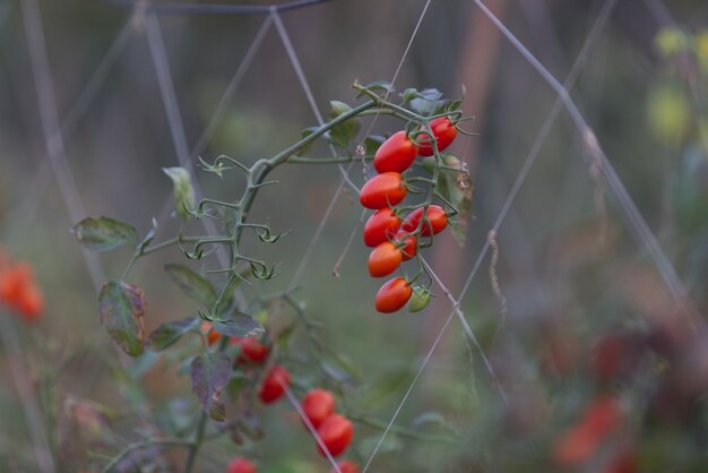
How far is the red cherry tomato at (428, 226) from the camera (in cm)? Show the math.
Opposite edges: (402, 227), (448, 216)
Real size ≈ 3.2 cm
Size in the image = sqrt((448 - 402)^2 + (227 - 216)^2) = 47 px
Focal length ≈ 2200 px
Distance = focal length * real size / size in the image = 2200 * 3.2 / 47 = 149.8 cm
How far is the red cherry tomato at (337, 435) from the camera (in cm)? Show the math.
Opposite edges: (326, 417), (347, 448)
Real size ≈ 2.8 cm
Size in the image = sqrt((347 - 326)^2 + (448 - 417)^2) = 37 px
Distance = focal length * real size / size in the image = 2200 * 2.8 / 37 = 166.5 cm
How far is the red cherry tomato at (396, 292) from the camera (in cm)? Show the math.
Opposite edges: (376, 294), (411, 294)
Real size ≈ 2.4 cm
Size in the image = 411 - 376 = 35 px
Distance = focal length * real size / size in the image = 2200 * 2.4 / 35 = 150.9 cm
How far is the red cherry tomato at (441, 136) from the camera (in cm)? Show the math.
Opposite edges: (451, 120), (419, 155)
Real size ≈ 3.3 cm
Size in the image = sqrt((451 - 419)^2 + (155 - 120)^2) = 47 px
Distance = focal length * real size / size in the image = 2200 * 3.3 / 47 = 154.5 cm
